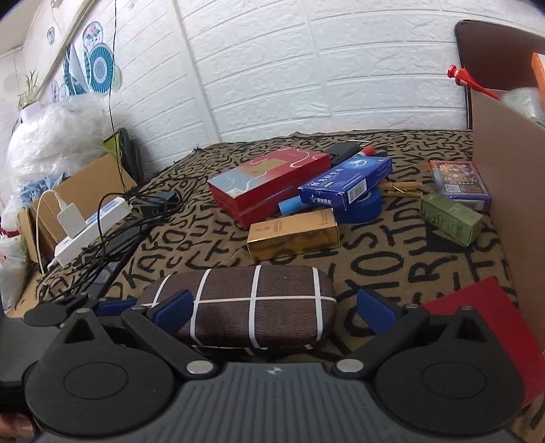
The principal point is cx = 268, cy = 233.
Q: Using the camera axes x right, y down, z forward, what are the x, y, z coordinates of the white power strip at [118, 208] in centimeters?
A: [-29.5, -4.8, 40.7]
